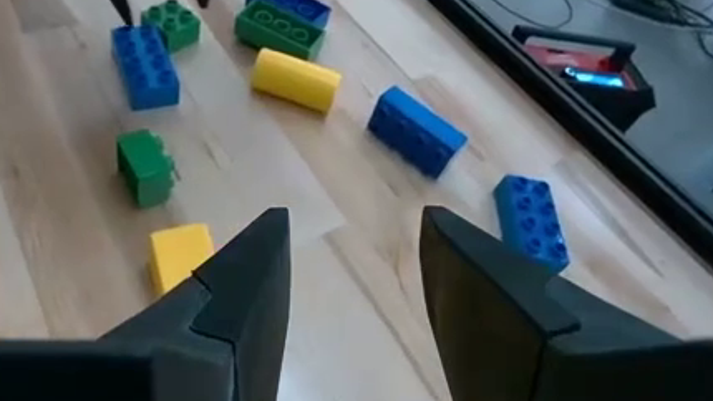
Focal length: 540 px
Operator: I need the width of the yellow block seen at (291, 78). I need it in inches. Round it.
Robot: 1
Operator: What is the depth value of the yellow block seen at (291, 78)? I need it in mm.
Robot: 381
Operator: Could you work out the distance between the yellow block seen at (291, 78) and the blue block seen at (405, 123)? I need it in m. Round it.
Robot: 0.09
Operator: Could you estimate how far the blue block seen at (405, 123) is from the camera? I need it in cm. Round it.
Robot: 37
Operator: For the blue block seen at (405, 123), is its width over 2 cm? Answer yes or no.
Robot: yes
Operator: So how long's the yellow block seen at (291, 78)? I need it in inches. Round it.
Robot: 2
